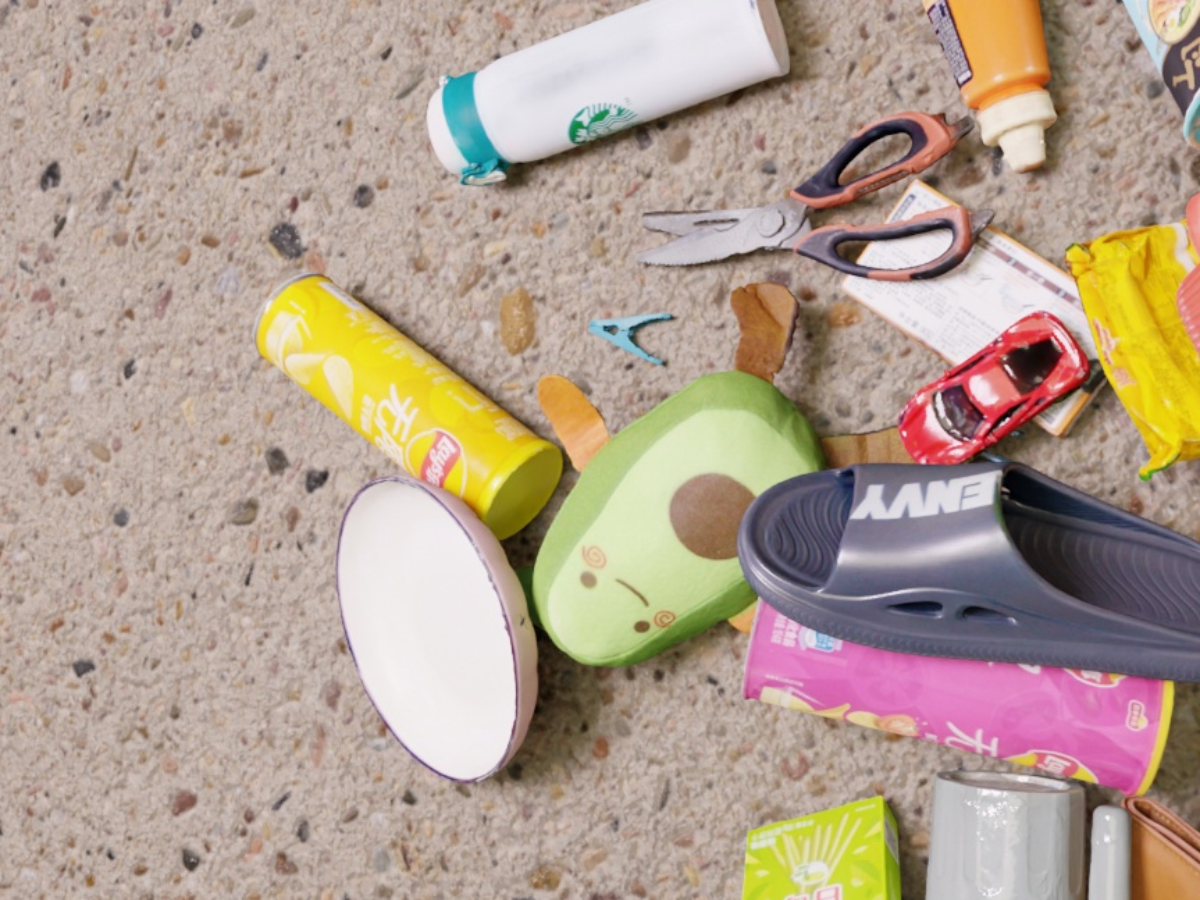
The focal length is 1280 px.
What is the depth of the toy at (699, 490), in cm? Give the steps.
Opposite edges: (533, 596), (897, 429)
Physical size across the line of sight ≈ 22.8 cm
Apparent size = √((897 − 533)² + (596 − 429)²) = 400 px
Distance = focal length × physical size ÷ apparent size = 1280 × 22.8 ÷ 400 = 73.0 cm
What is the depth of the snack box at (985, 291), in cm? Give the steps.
Opposite edges: (869, 244), (1093, 397)
Physical size across the line of sight ≈ 15.1 cm
Apparent size = √((1093 − 869)² + (397 − 244)²) = 271 px
Distance = focal length × physical size ÷ apparent size = 1280 × 15.1 ÷ 271 = 71.3 cm
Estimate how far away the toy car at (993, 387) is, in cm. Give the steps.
Opposite edges: (906, 449), (1074, 337)
Physical size across the line of sight ≈ 10.8 cm
Apparent size = √((1074 − 906)² + (449 − 337)²) = 202 px
Distance = focal length × physical size ÷ apparent size = 1280 × 10.8 ÷ 202 = 68.4 cm
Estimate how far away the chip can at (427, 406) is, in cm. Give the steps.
Opposite edges: (266, 300), (545, 505)
Physical size across the line of sight ≈ 22.1 cm
Apparent size = √((545 − 266)² + (505 − 300)²) = 346 px
Distance = focal length × physical size ÷ apparent size = 1280 × 22.1 ÷ 346 = 81.8 cm
